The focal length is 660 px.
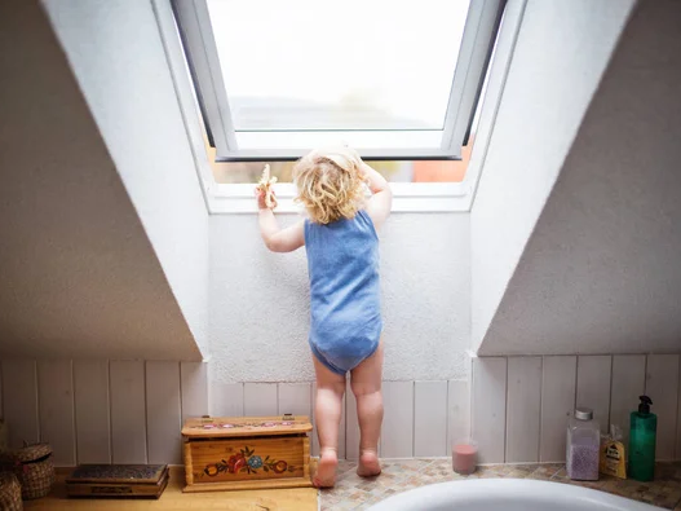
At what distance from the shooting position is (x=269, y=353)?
6.87ft

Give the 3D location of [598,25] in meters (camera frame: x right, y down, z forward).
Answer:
(0.47, -0.42, 1.18)

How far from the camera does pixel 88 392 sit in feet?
6.80

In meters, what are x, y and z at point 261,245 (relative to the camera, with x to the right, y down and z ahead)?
(-0.25, -0.03, 2.06)

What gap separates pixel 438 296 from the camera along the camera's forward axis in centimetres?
210

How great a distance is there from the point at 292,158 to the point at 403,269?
50 cm

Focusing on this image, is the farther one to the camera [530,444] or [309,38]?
[530,444]

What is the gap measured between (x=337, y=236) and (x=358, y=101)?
424mm

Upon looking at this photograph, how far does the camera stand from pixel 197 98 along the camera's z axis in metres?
1.92

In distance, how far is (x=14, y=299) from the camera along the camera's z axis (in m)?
1.74

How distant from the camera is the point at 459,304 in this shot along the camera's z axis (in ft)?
6.90

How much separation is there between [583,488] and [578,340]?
0.43 metres

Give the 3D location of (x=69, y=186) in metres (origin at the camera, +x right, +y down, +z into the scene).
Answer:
(-0.56, -0.14, 1.36)

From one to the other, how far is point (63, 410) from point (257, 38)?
129 cm

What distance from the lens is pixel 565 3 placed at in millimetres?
1327

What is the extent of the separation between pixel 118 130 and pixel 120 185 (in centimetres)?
12

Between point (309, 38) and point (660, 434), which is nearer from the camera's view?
point (309, 38)

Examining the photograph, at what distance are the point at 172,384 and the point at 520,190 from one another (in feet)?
3.95

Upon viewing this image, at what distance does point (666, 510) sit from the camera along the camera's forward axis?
1.76 m

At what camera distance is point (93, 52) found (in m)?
1.18
